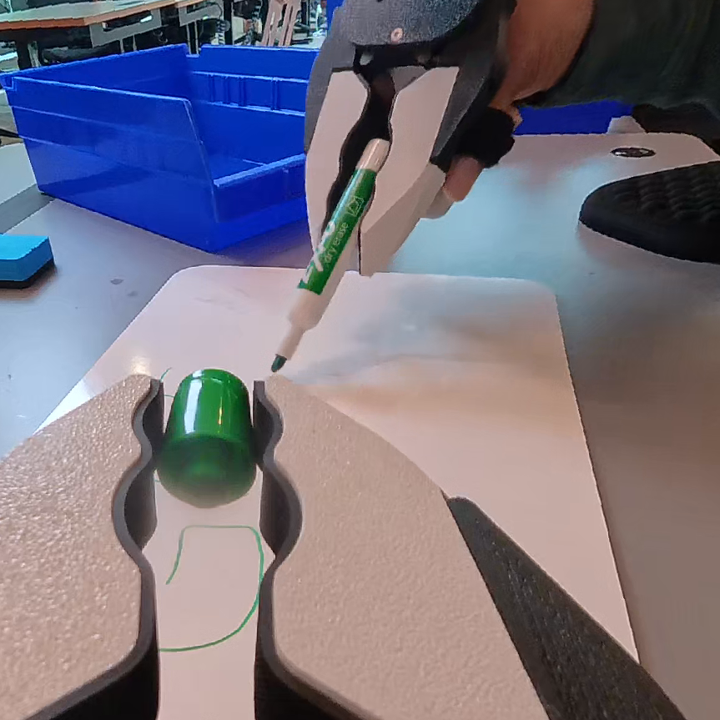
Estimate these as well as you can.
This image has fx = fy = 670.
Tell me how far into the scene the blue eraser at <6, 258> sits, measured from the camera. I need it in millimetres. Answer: 413 millimetres
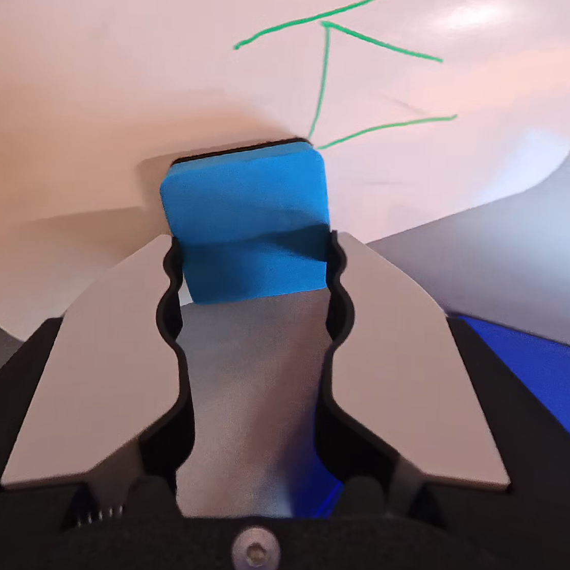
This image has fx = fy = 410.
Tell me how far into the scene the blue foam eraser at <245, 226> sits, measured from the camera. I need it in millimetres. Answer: 130 millimetres
